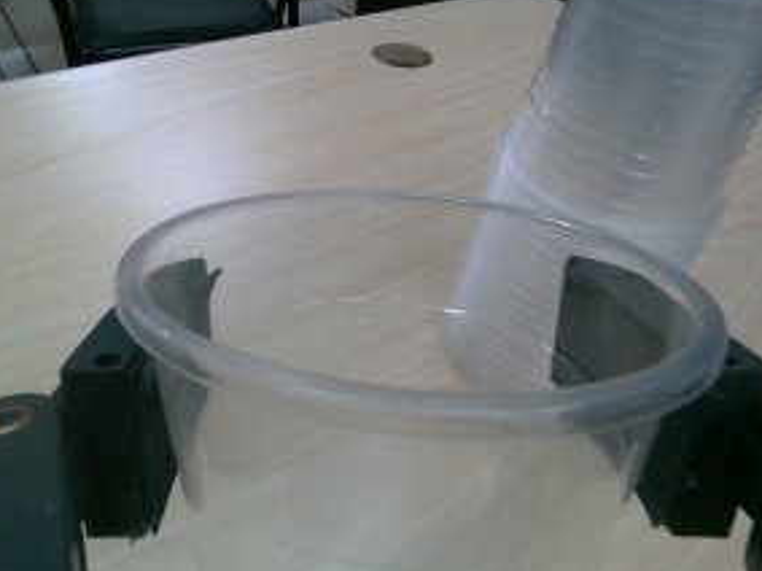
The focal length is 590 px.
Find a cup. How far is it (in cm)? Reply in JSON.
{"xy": [386, 464], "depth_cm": 6.0}
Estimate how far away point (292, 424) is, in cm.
6.0
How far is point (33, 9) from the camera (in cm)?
128.1
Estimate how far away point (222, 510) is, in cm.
7.2
